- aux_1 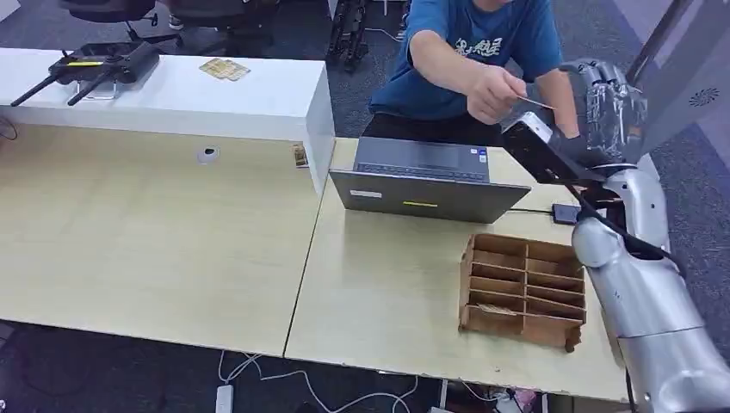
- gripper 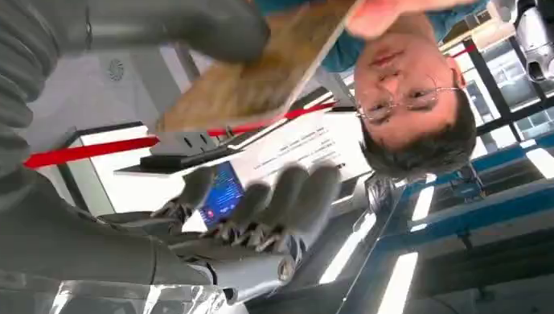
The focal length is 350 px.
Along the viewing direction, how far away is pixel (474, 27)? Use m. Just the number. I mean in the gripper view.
4.48
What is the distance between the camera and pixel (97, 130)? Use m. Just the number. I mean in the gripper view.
3.42
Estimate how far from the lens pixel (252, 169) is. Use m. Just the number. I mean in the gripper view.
9.11
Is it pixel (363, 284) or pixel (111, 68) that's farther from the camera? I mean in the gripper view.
pixel (363, 284)
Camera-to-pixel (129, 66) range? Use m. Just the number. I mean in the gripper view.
1.42
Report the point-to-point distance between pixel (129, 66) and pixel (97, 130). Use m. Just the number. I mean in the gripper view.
2.34
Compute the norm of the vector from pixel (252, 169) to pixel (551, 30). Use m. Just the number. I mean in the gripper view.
7.89
